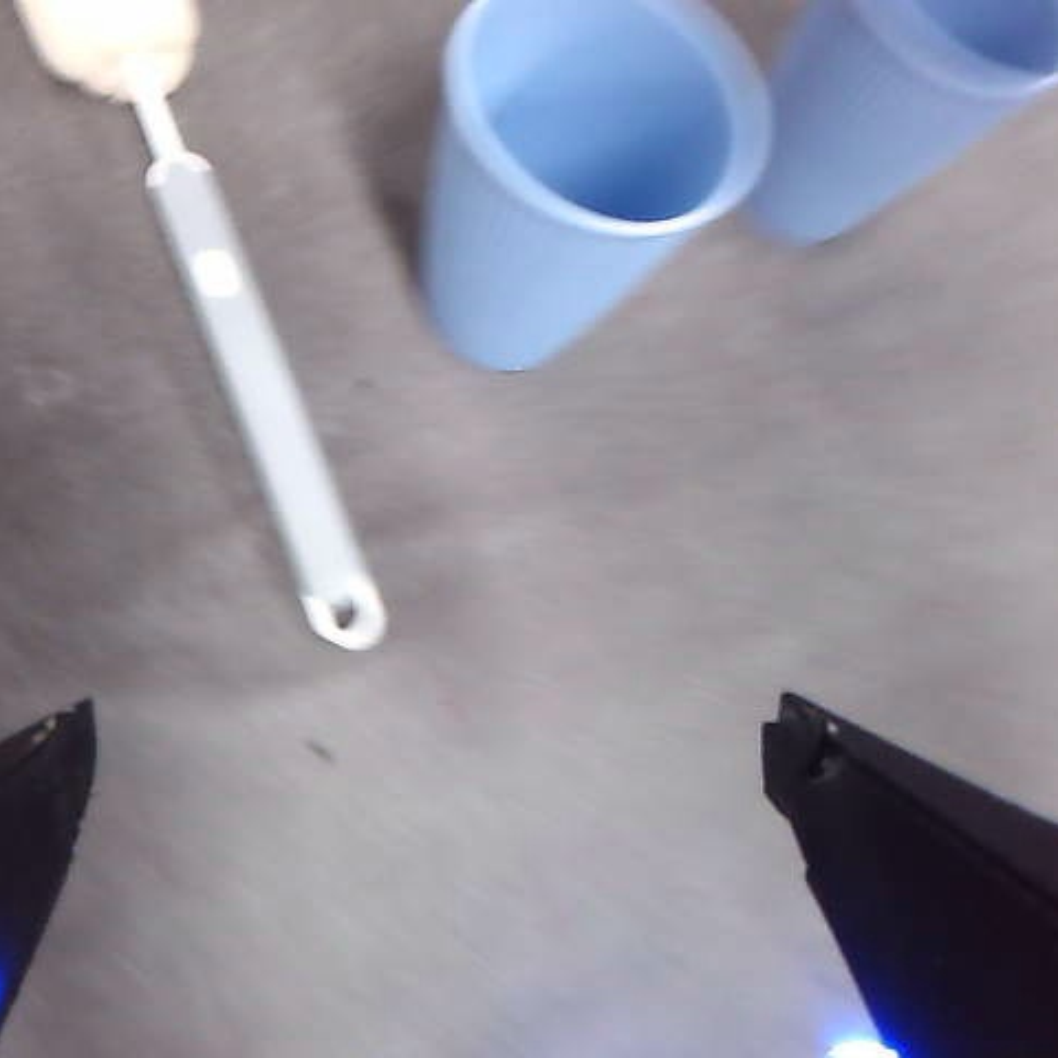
Which side of the image should the grey handle @ (342, 605) move toward to become horizontally centred?

right

To bring the grey handle @ (342, 605) to the cup @ (602, 122), is the motion to the right or to the left in the image?

right

Is the width of the grey handle @ (342, 605) smaller than 50 mm?

yes

Up or down: where is the cup @ (602, 122) in the image relative to the grey handle @ (342, 605)?

up

